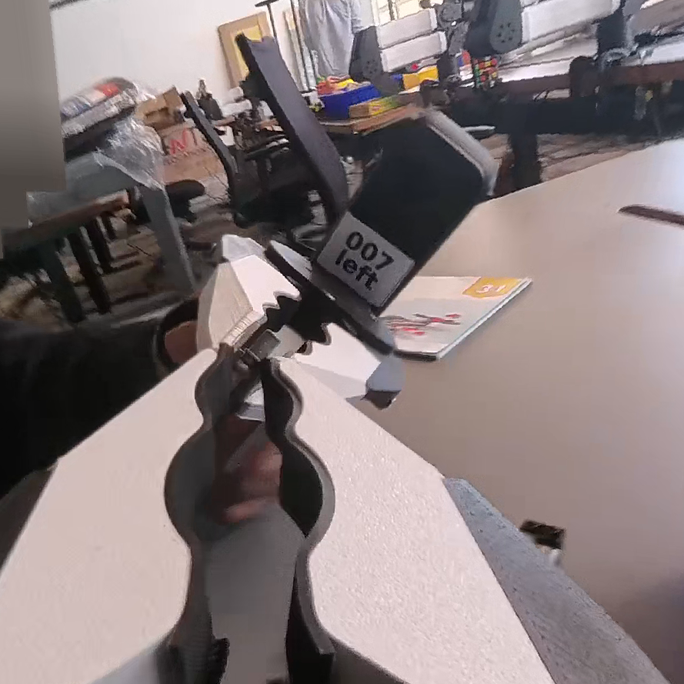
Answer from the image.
Q1. What's the depth of the booklet near <453, 315> in this frame? Use a full sentence.
A1. The distance from the camera to the booklet near <453, 315> comes out to 47.2 cm.

Q2. Out of the spot at pixel <206, 345> and the spot at pixel <48, 486>, which one is the farther away? Answer in a sentence.
A2. Comparing how far the spot at pixel <206, 345> and the spot at pixel <48, 486> are from the camera, the farther is the spot at pixel <206, 345>.

Q3. Range to the spot at pixel <318, 602>? Answer in a sentence.
A3. The distance between the lens and the spot at pixel <318, 602> is 7.3 cm.

Q4. What is the depth value of the spot at pixel <149, 91>? Answer in a sentence.
A4. The spot at pixel <149, 91> has a depth from the camera of 178.1 cm.

Q5. Work out how far the spot at pixel <309, 245> is from the camera's viewpoint. Answer in a sentence.
A5. From the lens, the spot at pixel <309, 245> is about 336.5 cm away.

Q6. What is the distance between the camera and the spot at pixel <333, 375>? Answer in a sentence.
A6. Looking through the camera, the spot at pixel <333, 375> is about 19.4 cm away.

